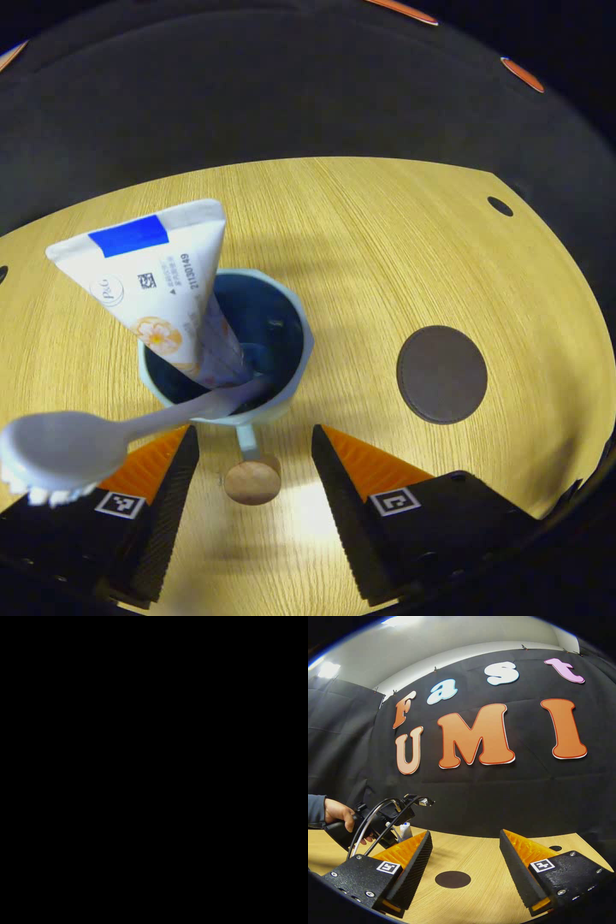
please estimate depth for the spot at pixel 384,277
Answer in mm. 293 millimetres
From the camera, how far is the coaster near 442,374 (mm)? 235 millimetres
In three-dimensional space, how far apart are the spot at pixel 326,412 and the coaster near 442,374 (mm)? 119 millimetres
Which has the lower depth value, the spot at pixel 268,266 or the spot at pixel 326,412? The spot at pixel 326,412
